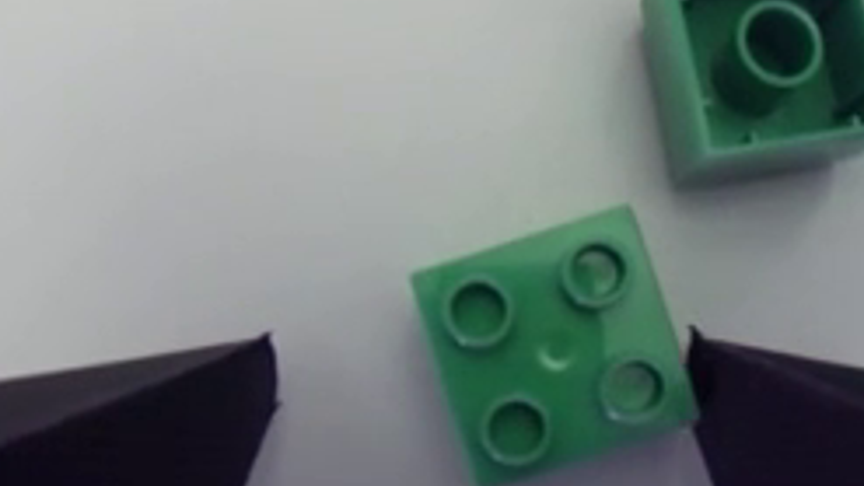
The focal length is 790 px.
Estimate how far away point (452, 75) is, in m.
0.131
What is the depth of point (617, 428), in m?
0.099
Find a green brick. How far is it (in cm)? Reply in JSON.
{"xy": [554, 340], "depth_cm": 10.2}
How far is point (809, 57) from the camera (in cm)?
10.7
